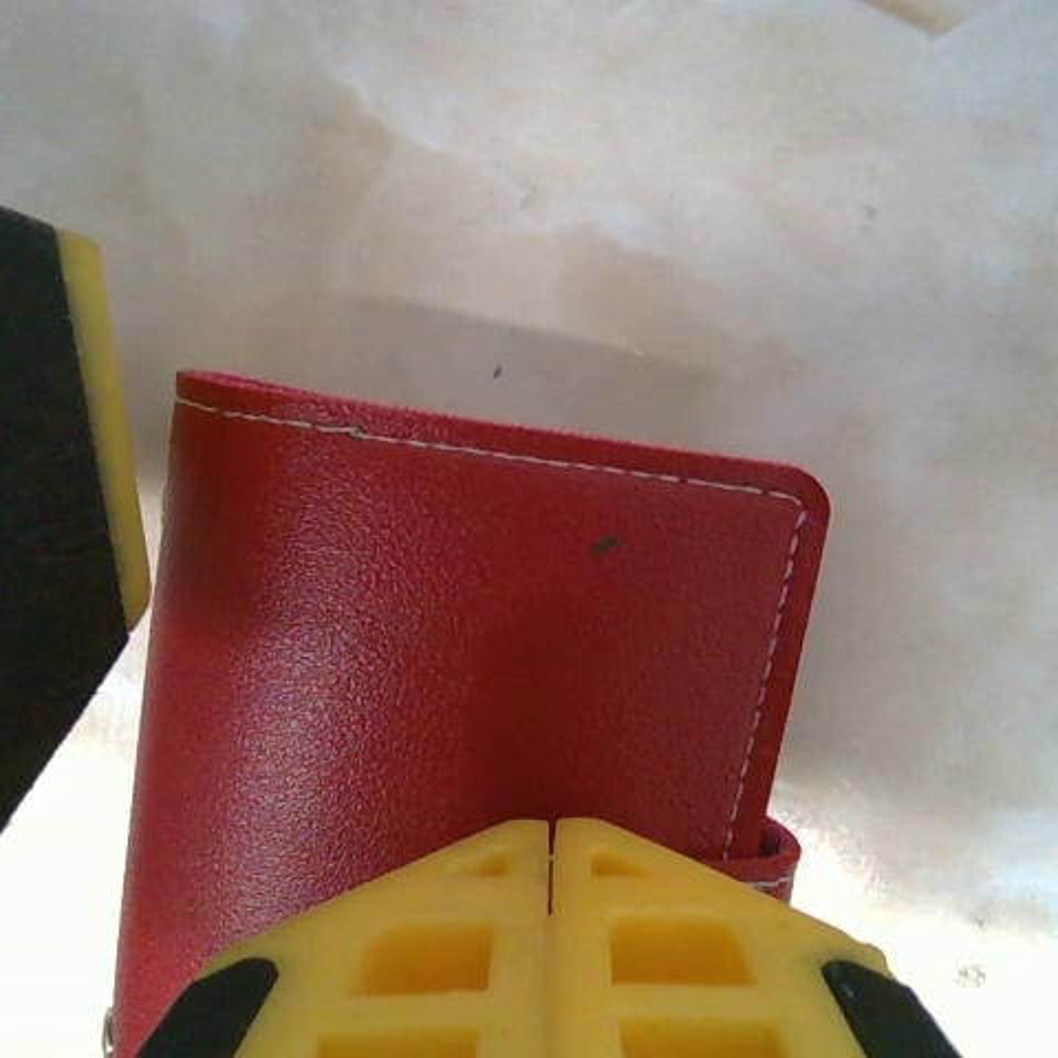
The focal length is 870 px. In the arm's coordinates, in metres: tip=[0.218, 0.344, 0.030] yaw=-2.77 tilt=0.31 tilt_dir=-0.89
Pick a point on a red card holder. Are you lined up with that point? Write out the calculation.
Red card holder: at (437, 629)
Going straight down, the gripper lands at: (567, 775)
Offset right in the image: about -0.013 m
Offset up in the image: about 0.025 m
Image right, in the arm's axes = (cos(yaw), sin(yaw)) = (cos(-2.77), sin(-2.77)) = (-0.932, -0.363)
Image up, in the arm's axes = (-sin(yaw), cos(yaw)) = (0.363, -0.932)
Move = offset right * image right + offset up * image up = -0.013 * (-0.932, -0.363) + 0.025 * (0.363, -0.932) = (0.021, -0.019) m
New position = tip + move = (0.218, 0.344) + (0.021, -0.019) = (0.239, 0.325) m
Distance to move = sqrt(0.021^2 + (-0.019)^2) = 0.028 m
Lined up (within 0.02 m)? 0.028 >= 0.02, so no
